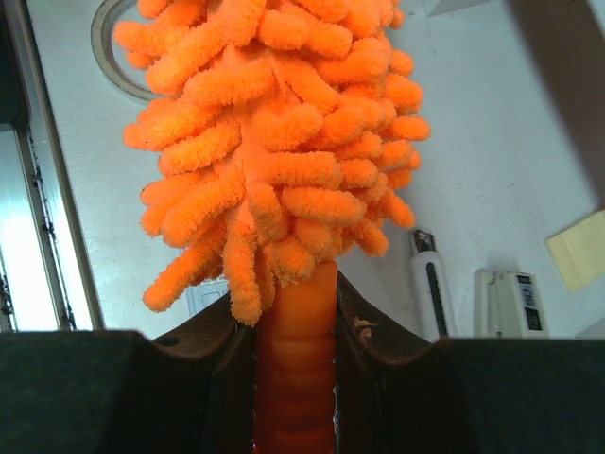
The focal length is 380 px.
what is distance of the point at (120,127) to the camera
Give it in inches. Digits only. 10.0
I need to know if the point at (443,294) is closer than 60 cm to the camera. yes
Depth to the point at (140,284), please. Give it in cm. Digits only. 24.2
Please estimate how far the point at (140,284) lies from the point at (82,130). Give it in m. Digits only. 0.110
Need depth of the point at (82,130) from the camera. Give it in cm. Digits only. 24.7
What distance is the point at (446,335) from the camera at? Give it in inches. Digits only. 11.0
